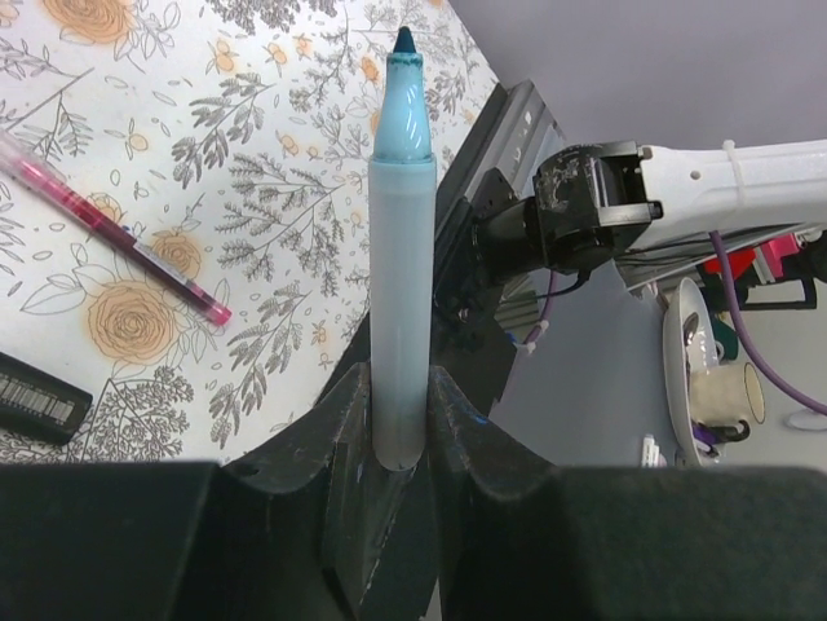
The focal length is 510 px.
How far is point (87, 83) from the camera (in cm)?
25.4
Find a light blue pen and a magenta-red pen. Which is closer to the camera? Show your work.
Light blue pen: pixel (403, 164), depth: about 9.9 cm
Magenta-red pen: pixel (70, 201), depth: about 22.9 cm
Compare the depths: 9.9 < 22.9
Closer: light blue pen
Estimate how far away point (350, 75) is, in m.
0.400
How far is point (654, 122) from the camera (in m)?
0.627
